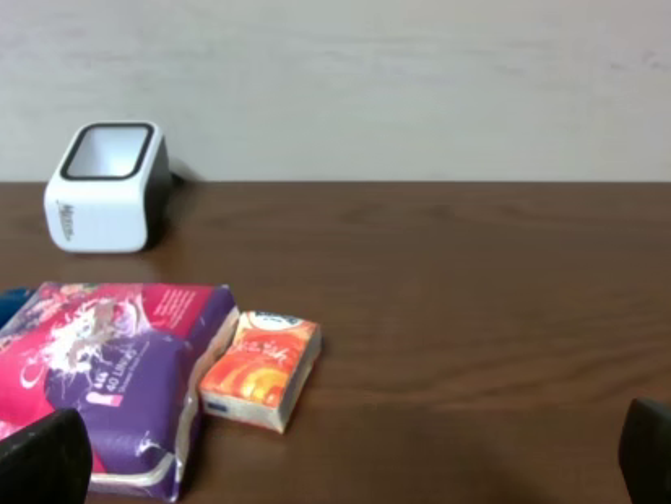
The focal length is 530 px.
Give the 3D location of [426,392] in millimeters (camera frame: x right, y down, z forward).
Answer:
(56, 86, 321)

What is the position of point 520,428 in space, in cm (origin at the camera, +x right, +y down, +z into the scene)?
(10.6, 10.0, 29.5)

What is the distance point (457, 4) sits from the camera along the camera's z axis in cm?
50.7

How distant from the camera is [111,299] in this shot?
1.031 ft

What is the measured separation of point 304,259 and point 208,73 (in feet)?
0.770

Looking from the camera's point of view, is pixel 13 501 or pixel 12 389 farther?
pixel 12 389

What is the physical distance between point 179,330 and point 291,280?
0.146 meters

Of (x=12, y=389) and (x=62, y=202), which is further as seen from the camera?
(x=62, y=202)

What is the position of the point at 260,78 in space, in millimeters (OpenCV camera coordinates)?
(-77, -179, 549)

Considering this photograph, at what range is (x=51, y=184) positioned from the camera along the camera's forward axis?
0.449 meters

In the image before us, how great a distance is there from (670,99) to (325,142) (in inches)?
14.38

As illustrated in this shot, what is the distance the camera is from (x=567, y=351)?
0.348 m

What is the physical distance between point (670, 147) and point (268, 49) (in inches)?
17.51

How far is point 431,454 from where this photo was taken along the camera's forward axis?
0.282 metres

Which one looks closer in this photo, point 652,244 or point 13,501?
point 13,501

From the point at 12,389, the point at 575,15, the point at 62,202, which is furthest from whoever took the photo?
the point at 575,15

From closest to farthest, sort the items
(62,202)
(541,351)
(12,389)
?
(12,389)
(541,351)
(62,202)

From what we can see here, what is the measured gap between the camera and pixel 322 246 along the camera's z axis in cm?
47.5

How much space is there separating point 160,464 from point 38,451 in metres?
0.176

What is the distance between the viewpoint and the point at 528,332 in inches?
14.48

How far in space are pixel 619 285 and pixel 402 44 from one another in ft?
1.001

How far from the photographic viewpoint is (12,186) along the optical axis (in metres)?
0.607

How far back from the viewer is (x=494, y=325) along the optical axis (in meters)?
0.374
